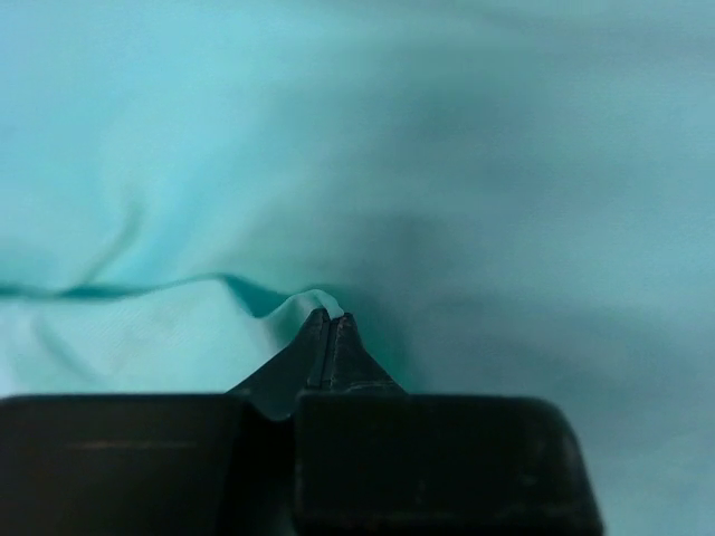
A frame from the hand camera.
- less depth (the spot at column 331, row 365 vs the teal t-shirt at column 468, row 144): The spot at column 331, row 365
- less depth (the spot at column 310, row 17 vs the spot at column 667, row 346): The spot at column 310, row 17
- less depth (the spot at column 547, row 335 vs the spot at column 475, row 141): The spot at column 475, row 141
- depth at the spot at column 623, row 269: 13.3 cm
